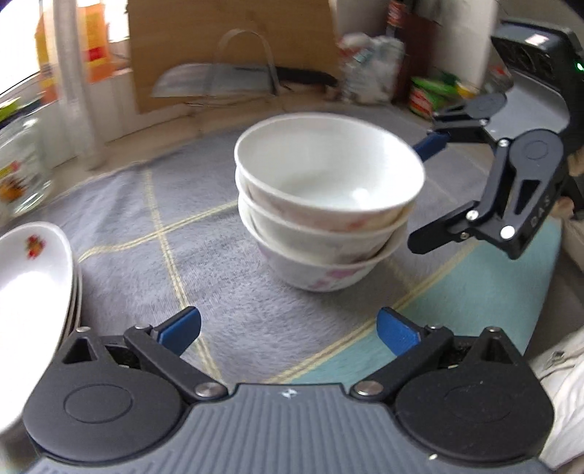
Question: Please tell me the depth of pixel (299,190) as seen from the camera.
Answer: approx. 189 mm

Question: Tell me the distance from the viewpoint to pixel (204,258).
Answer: approx. 204 mm

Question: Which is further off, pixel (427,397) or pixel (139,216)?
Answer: pixel (139,216)

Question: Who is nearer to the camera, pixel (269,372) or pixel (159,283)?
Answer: pixel (269,372)

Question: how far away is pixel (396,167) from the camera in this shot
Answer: approx. 157 mm

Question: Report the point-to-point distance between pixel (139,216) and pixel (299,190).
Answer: approx. 159 mm

